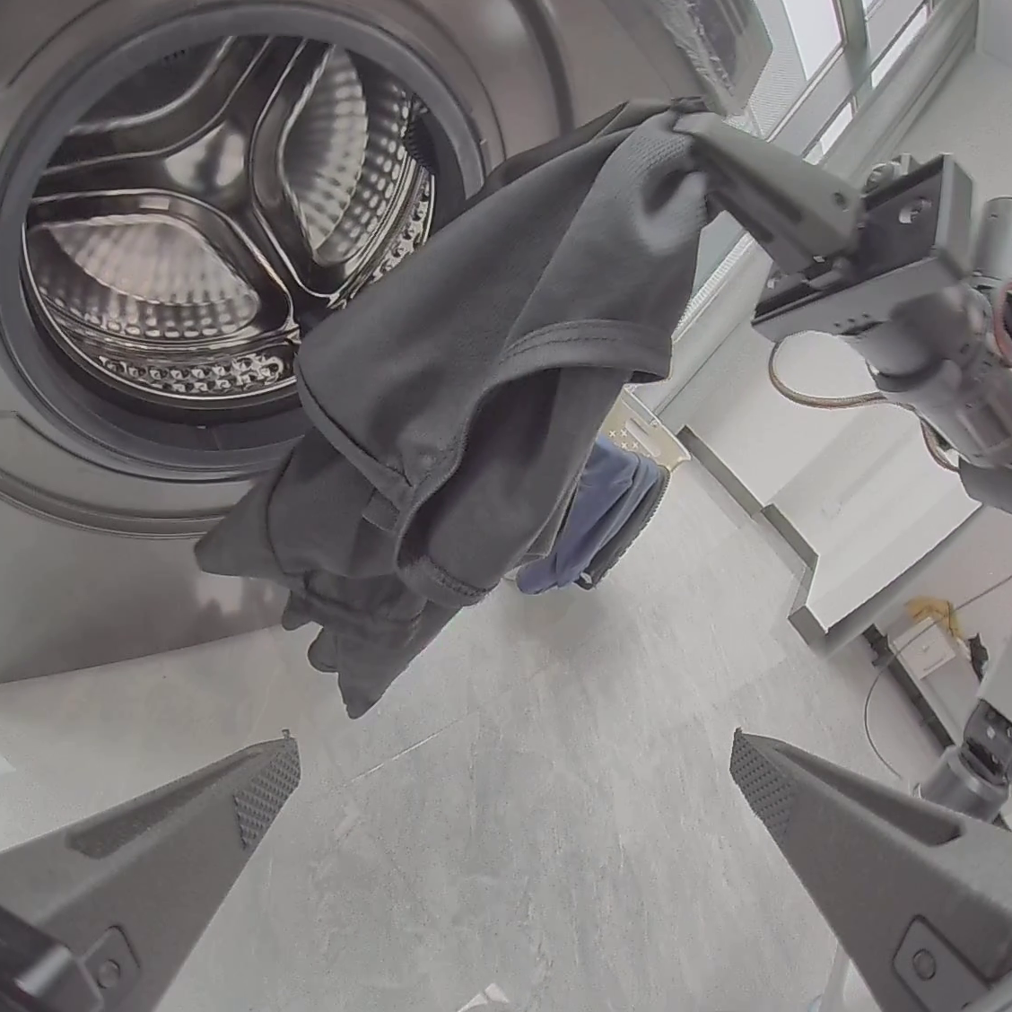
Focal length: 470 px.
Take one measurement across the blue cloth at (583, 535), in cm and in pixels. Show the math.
True size ≈ 27.0 cm
Edges: (553, 588), (632, 453)
Size in the image = √((632 − 553)² + (588 − 453)²) = 156 px
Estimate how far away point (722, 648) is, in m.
1.24
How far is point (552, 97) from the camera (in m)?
0.25
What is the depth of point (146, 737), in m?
0.40
